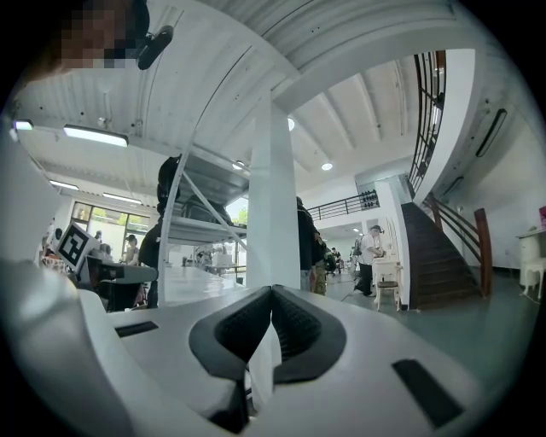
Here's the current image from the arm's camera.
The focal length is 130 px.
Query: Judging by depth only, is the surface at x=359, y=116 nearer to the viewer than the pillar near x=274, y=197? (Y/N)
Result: N
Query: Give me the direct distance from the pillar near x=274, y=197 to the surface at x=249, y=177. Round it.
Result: Approximately 31 cm.
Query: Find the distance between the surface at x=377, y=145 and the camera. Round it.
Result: That's 474 cm.
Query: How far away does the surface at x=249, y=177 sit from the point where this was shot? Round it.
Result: Estimated at 87 cm.
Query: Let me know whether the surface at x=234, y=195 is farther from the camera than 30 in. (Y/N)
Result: Y
